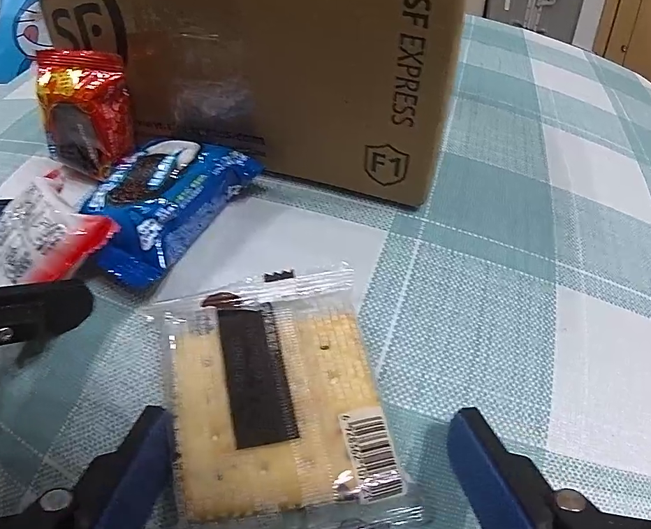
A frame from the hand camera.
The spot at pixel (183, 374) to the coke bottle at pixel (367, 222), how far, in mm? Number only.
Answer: No coke bottle in this image.
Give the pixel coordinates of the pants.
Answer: Not in view.
